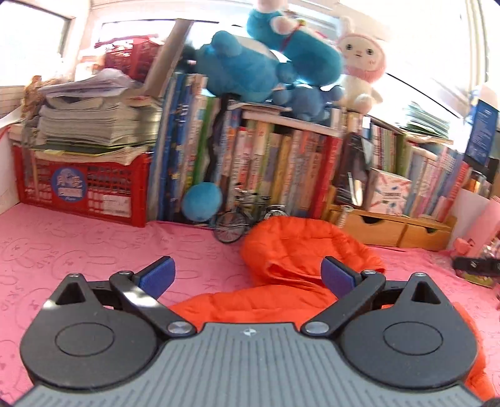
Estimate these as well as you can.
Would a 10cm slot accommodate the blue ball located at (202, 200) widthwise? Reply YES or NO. YES
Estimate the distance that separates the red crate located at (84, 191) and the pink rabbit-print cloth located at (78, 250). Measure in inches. 5.6in
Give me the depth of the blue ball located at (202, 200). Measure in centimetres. 40.6cm
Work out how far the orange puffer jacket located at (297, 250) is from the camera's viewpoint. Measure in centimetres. 37.2cm
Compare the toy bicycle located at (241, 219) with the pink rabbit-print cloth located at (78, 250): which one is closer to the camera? the pink rabbit-print cloth
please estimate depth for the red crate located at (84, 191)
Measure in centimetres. 38.0cm
